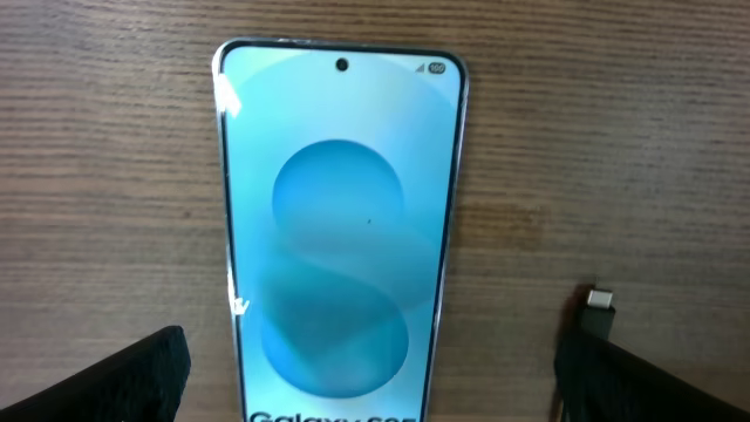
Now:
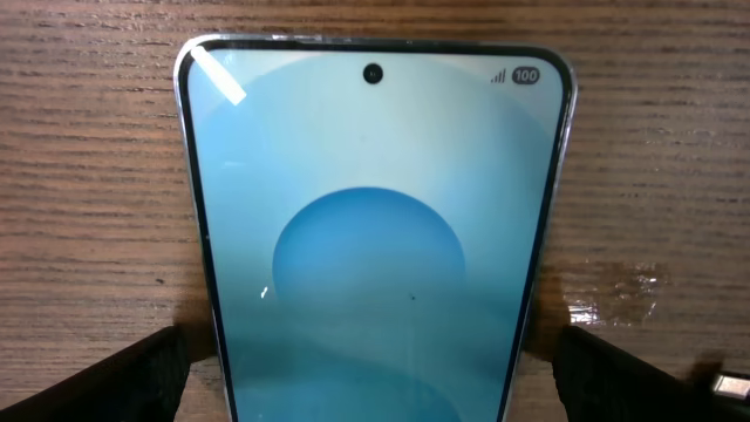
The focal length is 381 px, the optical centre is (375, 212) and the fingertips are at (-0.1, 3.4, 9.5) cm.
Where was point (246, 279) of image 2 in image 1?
[253, 205]
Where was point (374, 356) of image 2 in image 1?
[341, 268]
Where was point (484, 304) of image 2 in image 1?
[418, 227]
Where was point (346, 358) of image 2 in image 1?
[321, 269]
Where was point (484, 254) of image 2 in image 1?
[416, 190]
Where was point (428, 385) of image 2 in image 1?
[378, 292]
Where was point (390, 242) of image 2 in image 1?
[353, 179]
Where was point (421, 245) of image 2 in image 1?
[373, 182]
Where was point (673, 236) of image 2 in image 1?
[549, 185]
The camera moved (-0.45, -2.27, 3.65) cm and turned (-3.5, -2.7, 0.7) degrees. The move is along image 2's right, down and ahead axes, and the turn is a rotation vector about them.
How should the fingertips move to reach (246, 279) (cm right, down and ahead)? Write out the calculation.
Same point in image 1: (253, 205)
Lens distortion: small
With the camera's turn undone = (253, 205) rotated by (3.5, 2.7, -0.7) degrees = (272, 183)
Parallax in y = 183 − 279 = -96 px
Pixels from centre = 183 − 212 = -29 px
Depth = (focal length × move down − pixels from centre × move ahead) ÷ parallax = (381 × (-2.27) − (-29) × 3.65) ÷ (-96) = (-864.87 − (-105.85)) ÷ (-96) = -759.02 ÷ (-96) = 7.9 cm
Right of the camera = (x − centre x) × depth ÷ focal length = (246 − 375) × 7.9 ÷ 381 = -2.7 cm
Down from the camera = (y − centre y) × depth ÷ focal length = (279 − 212) × 7.9 ÷ 381 = 1.4 cm
Offset = (right, down, depth) − fingertips = (-2.7, 1.4, 7.9) − (-0.1, 3.4, 9.5) = (-2.6, -2.0, -1.6) cm
Between the fingers? no
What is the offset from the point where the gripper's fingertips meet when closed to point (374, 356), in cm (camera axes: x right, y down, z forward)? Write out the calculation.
Same point in image 1: (341, 268)
Lens distortion: small
With the camera's turn undone = (341, 268) rotated by (3.5, 2.7, -0.7) degrees = (360, 245)
Parallax in y = 245 − 356 = -111 px
Pixels from centre = 245 − 212 = 33 px
Depth = (focal length × move down − pixels from centre × move ahead) ÷ parallax = (381 × (-2.27) − 33 × 3.65) ÷ (-111) = (-864.87 − 120.45) ÷ (-111) = -985.32 ÷ (-111) = 8.9 cm
Right of the camera = (x − centre x) × depth ÷ focal length = (374 − 375) × 8.9 ÷ 381 = 0.0 cm
Down from the camera = (y − centre y) × depth ÷ focal length = (356 − 212) × 8.9 ÷ 381 = 3.4 cm
Offset = (right, down, depth) − fingertips = (0.0, 3.4, 8.9) − (-0.1, 3.4, 9.5) = (0.1, 0.0, -0.6) cm
Between the fingers? yes
